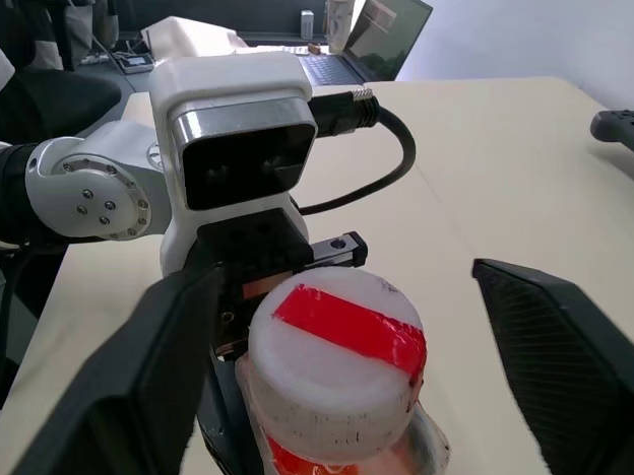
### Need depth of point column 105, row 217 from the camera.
0.231 m

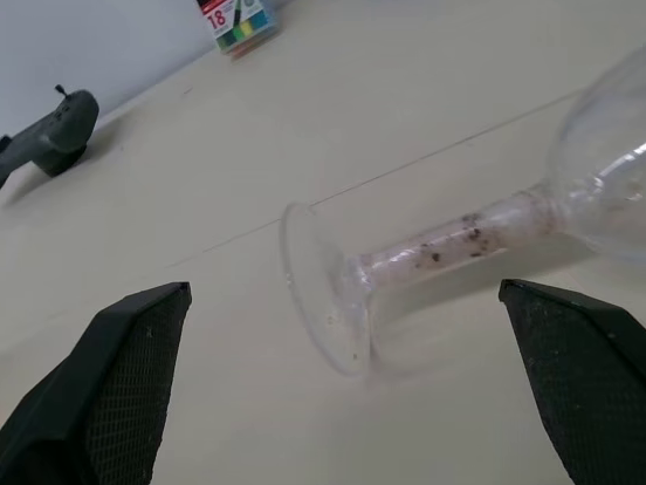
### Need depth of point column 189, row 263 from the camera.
0.289 m

